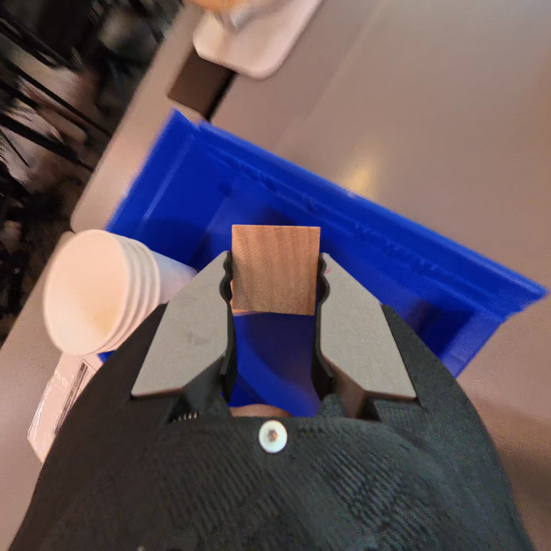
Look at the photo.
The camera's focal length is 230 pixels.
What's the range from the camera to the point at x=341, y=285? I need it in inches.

4.1 inches

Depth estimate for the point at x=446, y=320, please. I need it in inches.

7.0 inches

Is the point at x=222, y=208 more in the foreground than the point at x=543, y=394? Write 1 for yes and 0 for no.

0

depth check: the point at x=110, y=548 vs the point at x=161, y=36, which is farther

The point at x=161, y=36

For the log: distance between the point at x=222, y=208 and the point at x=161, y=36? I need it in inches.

81.2 inches

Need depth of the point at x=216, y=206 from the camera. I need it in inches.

11.4 inches

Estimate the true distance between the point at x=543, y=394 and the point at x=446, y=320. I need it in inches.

3.4 inches

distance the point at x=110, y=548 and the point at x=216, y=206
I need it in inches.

11.4 inches

